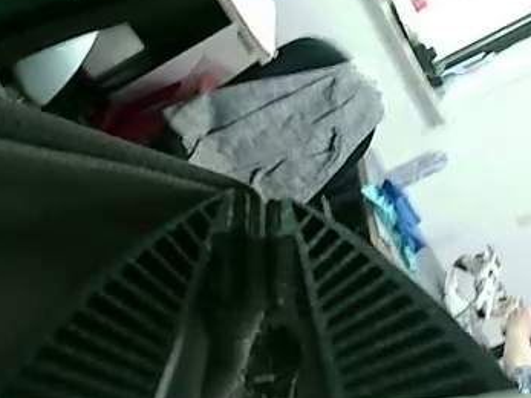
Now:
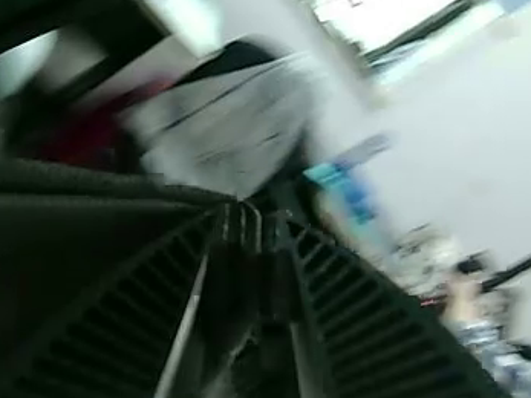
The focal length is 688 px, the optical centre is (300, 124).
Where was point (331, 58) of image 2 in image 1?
[397, 66]
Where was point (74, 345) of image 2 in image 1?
on the gripper
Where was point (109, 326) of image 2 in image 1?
on the gripper
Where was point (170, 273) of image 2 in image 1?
on the gripper
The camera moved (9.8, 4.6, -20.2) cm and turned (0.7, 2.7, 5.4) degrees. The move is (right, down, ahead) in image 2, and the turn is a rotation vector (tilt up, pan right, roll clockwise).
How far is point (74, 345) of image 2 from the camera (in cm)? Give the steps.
Same point in image 1: it moves with the camera, so can't triangulate
Estimated depth ≈ 9.3 cm
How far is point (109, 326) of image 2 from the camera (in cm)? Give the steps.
Same point in image 1: it moves with the camera, so can't triangulate
Estimated depth ≈ 9.7 cm
